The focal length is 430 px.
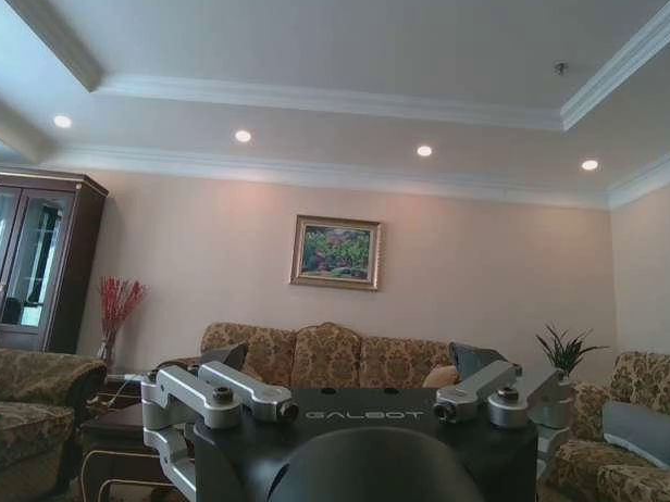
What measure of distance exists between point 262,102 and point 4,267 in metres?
2.433

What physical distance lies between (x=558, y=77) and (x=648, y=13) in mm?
571

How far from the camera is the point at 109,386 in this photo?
2788 mm

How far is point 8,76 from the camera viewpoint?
9.650 ft

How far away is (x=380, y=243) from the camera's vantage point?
3.880 meters

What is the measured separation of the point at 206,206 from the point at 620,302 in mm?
3843

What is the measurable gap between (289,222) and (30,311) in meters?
2.217

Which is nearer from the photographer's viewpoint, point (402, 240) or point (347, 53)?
point (347, 53)

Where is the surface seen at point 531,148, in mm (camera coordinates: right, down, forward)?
(1574, -826, 3422)

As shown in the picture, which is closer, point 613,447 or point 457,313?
point 613,447

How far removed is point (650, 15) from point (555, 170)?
1.666 m

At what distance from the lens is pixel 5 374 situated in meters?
2.144

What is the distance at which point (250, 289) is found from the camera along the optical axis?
3767 mm

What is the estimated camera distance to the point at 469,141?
3.394 meters

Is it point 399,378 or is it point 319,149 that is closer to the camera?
point 399,378

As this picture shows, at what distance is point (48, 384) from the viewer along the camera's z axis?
2.084m

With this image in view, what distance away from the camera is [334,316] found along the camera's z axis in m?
3.740

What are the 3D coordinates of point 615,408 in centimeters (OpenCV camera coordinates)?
(143.7, 80.7, 217.8)

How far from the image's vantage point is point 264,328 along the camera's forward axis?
3450 millimetres

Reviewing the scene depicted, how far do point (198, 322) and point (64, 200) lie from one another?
1487 millimetres

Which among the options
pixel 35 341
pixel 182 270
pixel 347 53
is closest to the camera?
pixel 347 53

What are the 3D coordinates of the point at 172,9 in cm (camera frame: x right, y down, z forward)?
(-91.7, -136.7, 237.2)

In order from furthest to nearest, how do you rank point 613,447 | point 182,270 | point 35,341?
point 182,270 → point 35,341 → point 613,447
